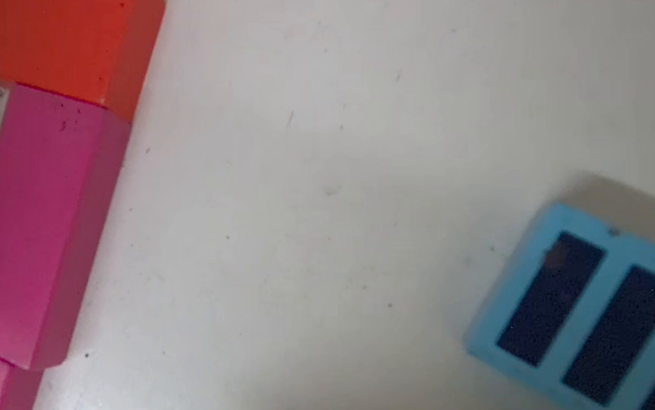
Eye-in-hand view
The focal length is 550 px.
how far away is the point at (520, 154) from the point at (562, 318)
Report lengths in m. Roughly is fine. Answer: 0.03m
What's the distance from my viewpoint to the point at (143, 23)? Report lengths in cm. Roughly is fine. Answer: 13cm
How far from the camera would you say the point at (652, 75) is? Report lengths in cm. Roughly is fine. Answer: 13cm
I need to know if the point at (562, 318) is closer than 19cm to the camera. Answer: Yes
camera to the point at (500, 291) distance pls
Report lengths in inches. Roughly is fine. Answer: 4in
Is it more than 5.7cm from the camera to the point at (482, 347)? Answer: Yes
